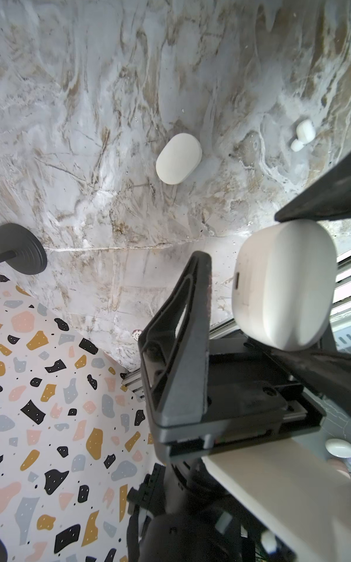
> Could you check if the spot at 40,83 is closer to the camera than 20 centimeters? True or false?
False
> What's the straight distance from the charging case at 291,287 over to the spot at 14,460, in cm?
~59.4 centimeters
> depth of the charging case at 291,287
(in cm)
~8.5 centimeters
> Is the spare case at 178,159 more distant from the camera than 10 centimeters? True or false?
True
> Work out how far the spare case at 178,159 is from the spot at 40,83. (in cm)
~21.5 centimeters
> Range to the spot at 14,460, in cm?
~40.2 centimeters
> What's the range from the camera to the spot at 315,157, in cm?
~22.5 centimeters
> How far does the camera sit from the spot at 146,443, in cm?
~56.0 centimeters
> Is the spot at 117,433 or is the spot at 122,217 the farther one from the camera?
The spot at 117,433
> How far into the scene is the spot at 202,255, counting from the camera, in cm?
~10.6 centimeters
